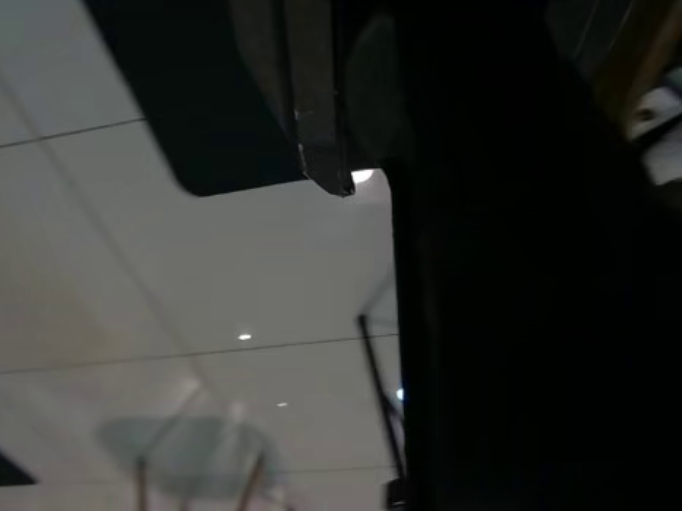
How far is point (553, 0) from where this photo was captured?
0.066 metres

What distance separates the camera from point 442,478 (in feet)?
0.175

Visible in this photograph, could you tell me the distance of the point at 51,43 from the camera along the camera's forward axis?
84.8 centimetres

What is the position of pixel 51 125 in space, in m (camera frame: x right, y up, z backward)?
(-0.471, 0.213, -0.949)

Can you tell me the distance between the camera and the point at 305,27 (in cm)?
6.5

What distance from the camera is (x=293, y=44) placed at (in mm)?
66

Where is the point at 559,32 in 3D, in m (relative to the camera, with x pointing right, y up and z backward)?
(0.027, 0.027, -0.069)

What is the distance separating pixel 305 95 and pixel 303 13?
0.011 metres

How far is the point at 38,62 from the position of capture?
873mm

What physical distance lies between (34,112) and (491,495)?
1.050m

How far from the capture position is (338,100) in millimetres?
72

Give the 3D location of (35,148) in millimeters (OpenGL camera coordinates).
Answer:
(-517, 181, -985)

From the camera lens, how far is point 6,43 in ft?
2.818

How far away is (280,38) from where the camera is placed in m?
0.066
